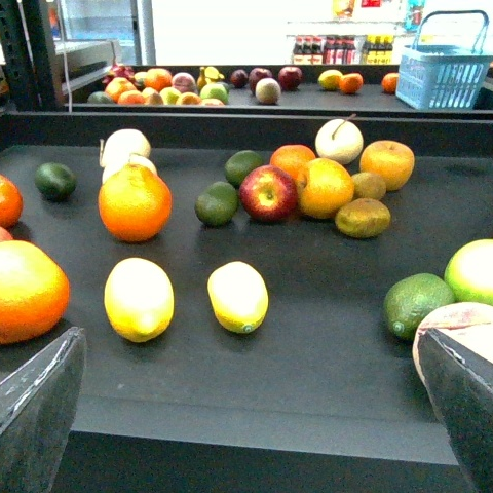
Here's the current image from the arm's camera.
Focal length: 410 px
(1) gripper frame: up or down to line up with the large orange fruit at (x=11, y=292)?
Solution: Down.
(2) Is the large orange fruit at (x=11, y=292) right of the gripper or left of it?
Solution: Left.
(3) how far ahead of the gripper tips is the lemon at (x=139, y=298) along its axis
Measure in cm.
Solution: 23.1cm.
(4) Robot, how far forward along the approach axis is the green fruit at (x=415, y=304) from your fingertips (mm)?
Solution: 232mm.
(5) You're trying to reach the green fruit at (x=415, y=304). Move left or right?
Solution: Right.
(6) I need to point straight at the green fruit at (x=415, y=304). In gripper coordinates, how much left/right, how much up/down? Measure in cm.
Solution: Right 17.9cm, then down 16.5cm.
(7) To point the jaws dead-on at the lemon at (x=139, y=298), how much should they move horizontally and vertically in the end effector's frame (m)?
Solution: Left 0.080m, then down 0.158m.
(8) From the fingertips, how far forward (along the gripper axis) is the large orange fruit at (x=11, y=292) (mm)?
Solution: 217mm.
